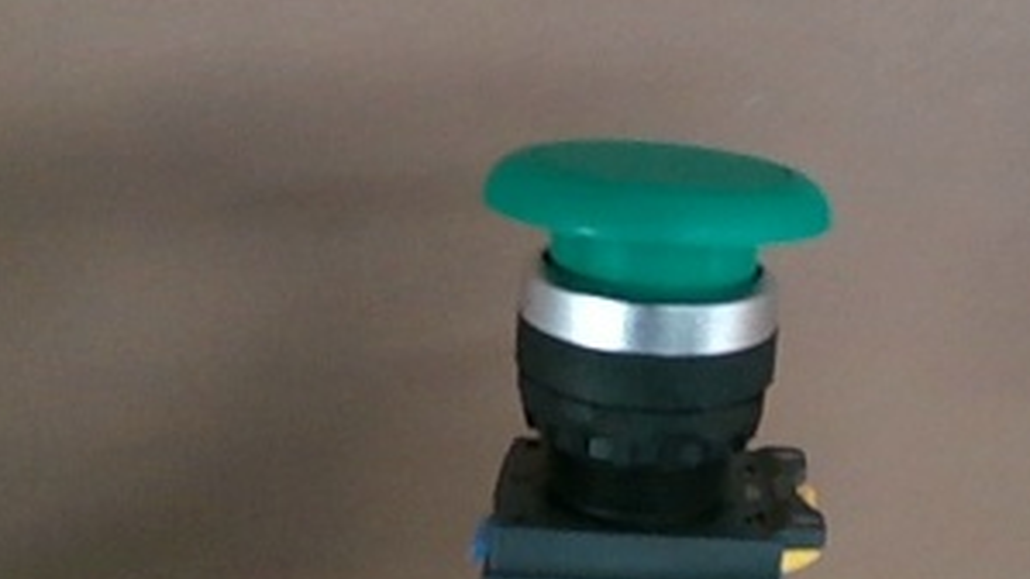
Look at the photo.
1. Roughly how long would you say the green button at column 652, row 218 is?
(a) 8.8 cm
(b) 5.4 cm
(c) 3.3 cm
(c)
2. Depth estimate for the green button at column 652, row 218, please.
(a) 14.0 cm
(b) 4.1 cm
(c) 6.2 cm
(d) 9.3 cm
(a)
